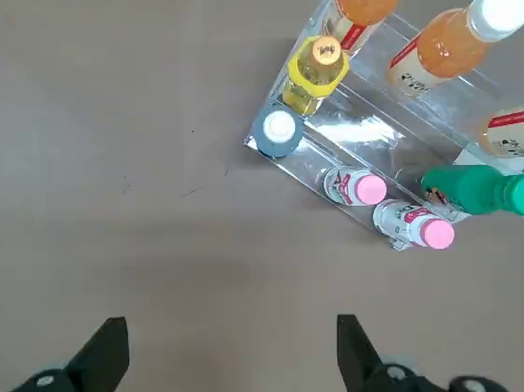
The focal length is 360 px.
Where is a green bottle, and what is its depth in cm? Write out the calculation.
Position in the image: (475, 188)
Edges: (485, 213), (486, 165)
Apparent size = √((486 − 485)² + (213 − 165)²) = 48 px
True size ≈ 6.0 cm
Depth = focal length × true size / apparent size = 360 × 6.0 / 48 = 45.0 cm
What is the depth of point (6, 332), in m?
0.704
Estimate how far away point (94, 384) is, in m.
0.110
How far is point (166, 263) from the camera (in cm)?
68.8
